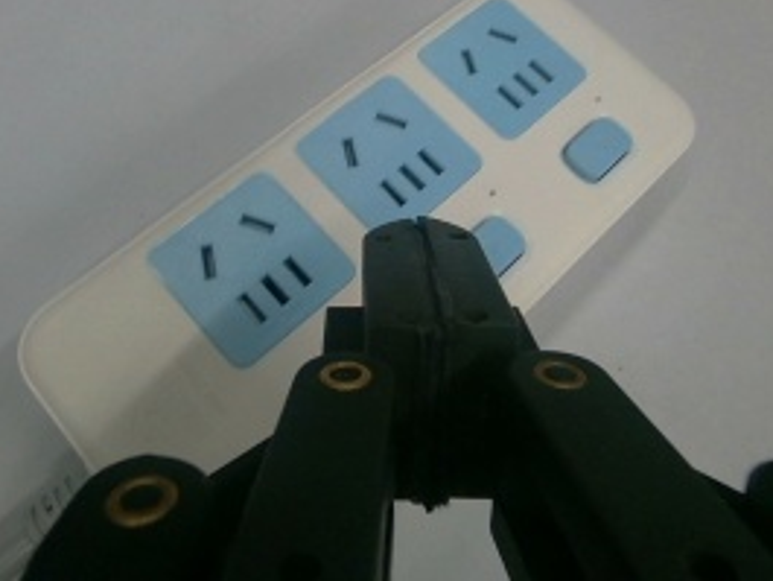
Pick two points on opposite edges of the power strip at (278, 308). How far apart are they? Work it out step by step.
Physical span ≈ 16.5 cm
Opposite edges: (80, 451), (628, 58)
Span in the image = √((628 - 80)² + (451 - 58)²) = 674 px
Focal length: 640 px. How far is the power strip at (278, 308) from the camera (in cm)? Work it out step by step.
Distance = focal length × physical span / span in the image = 640 × 16.5 / 674 = 15.7 cm
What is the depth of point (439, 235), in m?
0.100
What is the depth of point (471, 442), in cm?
7.5
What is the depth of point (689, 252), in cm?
18.5
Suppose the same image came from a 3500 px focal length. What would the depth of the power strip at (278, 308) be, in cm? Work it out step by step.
Distance = focal length × physical span / span in the image = 3500 × 16.5 / 674 = 85.7 cm
